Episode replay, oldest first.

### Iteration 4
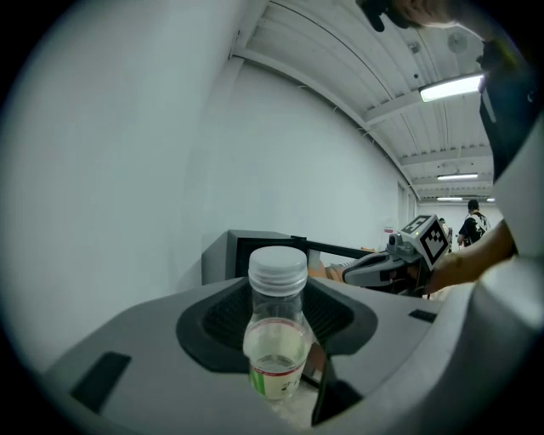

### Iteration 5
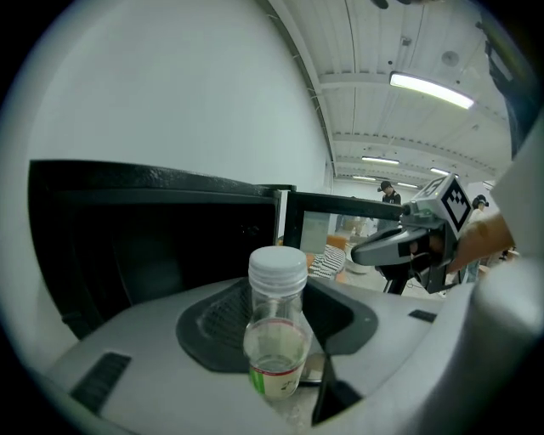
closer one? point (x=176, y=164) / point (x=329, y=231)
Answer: point (x=329, y=231)
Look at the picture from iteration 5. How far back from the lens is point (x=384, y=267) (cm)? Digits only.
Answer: 14.0
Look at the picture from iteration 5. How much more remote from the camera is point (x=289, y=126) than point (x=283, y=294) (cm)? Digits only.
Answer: 104.4
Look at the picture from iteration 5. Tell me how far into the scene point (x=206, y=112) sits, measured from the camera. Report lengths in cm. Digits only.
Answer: 41.5
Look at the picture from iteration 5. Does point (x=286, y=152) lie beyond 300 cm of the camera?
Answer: no
